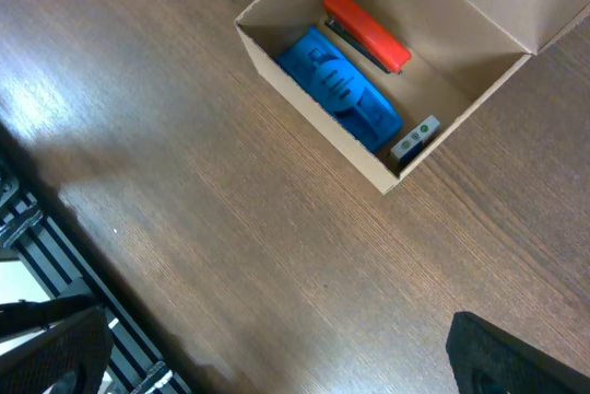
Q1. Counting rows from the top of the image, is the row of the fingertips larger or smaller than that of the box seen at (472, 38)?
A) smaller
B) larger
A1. B

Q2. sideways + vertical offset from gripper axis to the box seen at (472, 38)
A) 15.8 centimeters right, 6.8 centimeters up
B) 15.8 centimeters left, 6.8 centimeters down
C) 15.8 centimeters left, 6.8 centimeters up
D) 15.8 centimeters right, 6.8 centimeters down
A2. A

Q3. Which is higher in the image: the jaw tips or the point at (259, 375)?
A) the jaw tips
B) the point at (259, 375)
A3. A

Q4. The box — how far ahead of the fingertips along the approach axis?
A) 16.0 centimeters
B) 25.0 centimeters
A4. B

